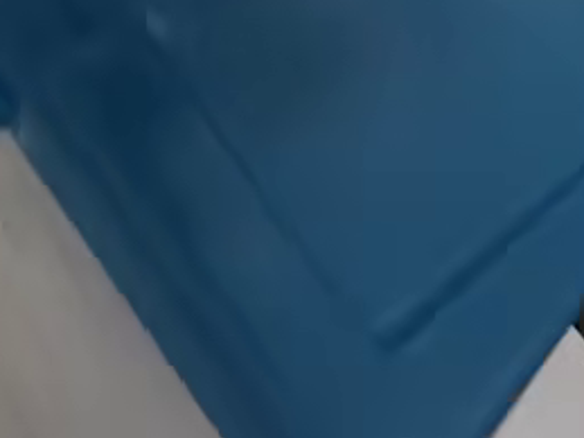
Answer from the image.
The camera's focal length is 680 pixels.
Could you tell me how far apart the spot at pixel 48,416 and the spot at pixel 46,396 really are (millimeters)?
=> 9 millimetres
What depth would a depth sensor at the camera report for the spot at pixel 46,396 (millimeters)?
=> 305 millimetres
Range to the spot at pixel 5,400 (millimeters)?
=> 296 millimetres
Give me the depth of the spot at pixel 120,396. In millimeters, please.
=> 322 millimetres
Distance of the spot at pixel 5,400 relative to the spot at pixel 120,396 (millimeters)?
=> 50 millimetres
